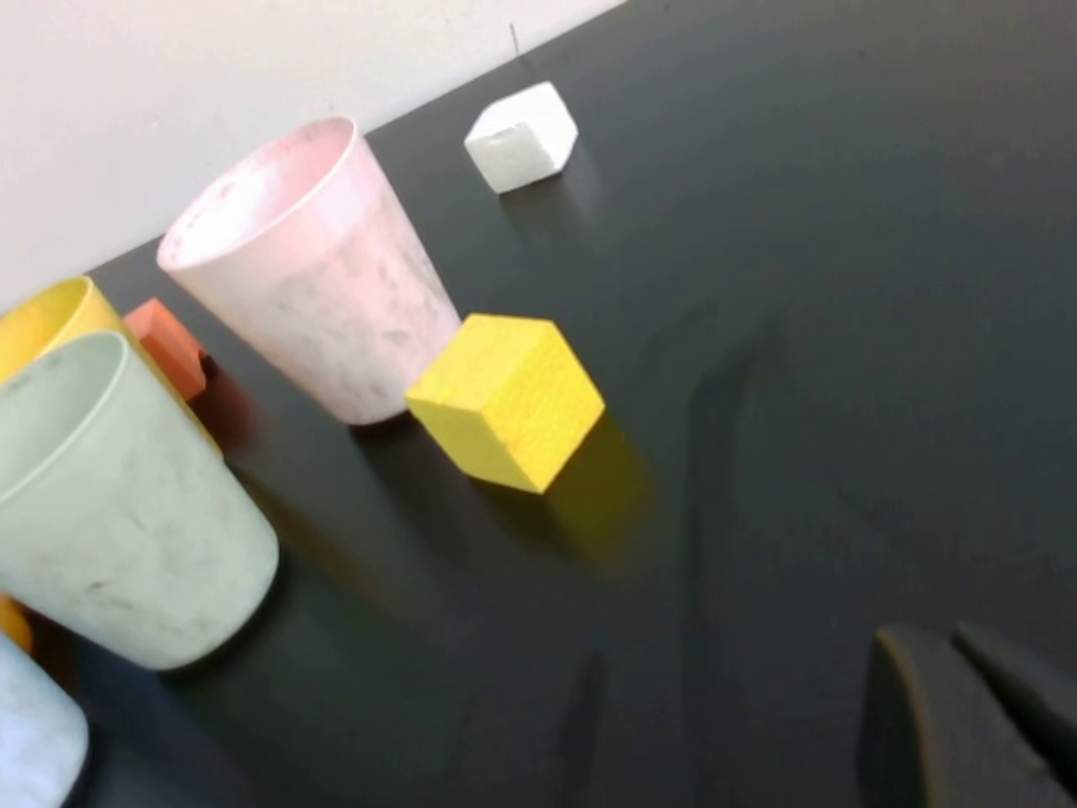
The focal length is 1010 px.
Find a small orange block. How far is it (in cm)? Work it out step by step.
Pixel: (165, 342)
Endpoints: (140, 306), (204, 388)
Size in pixels = √((204 - 140)² + (388 - 306)²) = 104 px
True size ≈ 5.0 cm
Distance = focal length × true size / size in pixels = 1010 × 5.0 / 104 = 48.6 cm
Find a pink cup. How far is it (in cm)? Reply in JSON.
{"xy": [322, 271], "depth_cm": 31.8}
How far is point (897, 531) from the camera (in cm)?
22.8
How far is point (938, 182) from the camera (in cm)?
30.6
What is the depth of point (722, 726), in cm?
21.5
